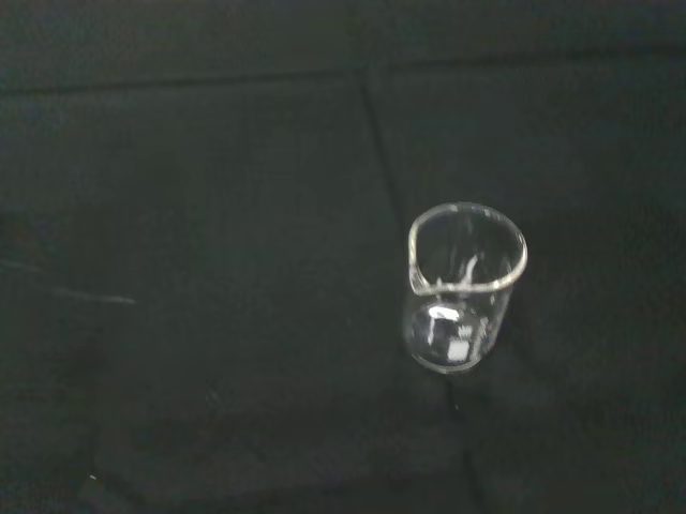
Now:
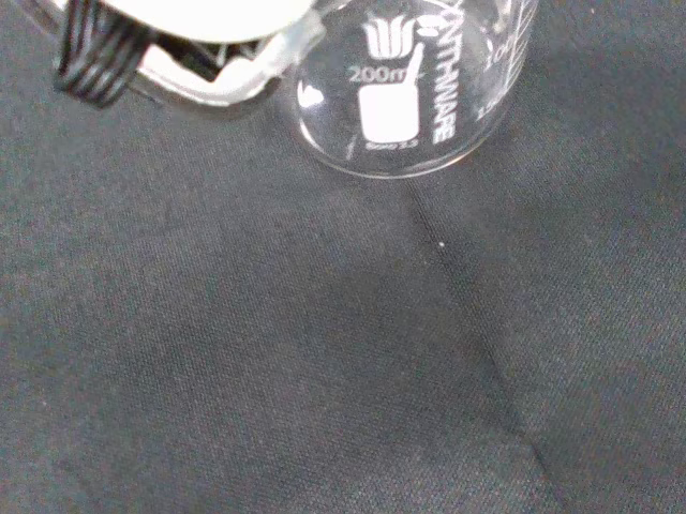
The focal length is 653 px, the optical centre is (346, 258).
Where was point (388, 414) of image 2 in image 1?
[437, 463]
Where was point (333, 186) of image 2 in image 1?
[429, 374]
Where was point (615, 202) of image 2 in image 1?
[539, 400]
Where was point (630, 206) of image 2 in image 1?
[545, 402]
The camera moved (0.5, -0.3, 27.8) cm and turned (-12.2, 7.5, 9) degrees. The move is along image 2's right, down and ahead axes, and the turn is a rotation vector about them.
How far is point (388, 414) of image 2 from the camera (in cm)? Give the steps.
Match in image 1: (437, 463)
Lens distortion: small
Corrected for the turn = (437, 463) rotated by (12.2, -7.5, -9) degrees = (368, 308)
Parallax in y = 308 − 414 = -106 px
Pixels from centre = 308 − 258 = 50 px
Depth = (focal length × move down − pixels from centre × move ahead) / parallax = (653 × (-0.3) − 50 × 27.8) / (-106) = (-195.9 − 1390) / (-106) = -1585.9 / (-106) = 15.0 cm
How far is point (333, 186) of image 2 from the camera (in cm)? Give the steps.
Match in image 1: (429, 374)
Lens distortion: small
Corrected for the turn = (429, 374) rotated by (12.2, -7.5, -9) degrees = (348, 226)
Parallax in y = 226 − 186 = 40 px
Pixels from centre = 226 − 258 = -32 px
Depth = (focal length × move down − pixels from centre × move ahead) / parallax = (653 × (-0.3) − (-32) × 27.8) / 40 = (-195.9 − (-889.6)) / 40 = 693.7 / 40 = 17.3 cm
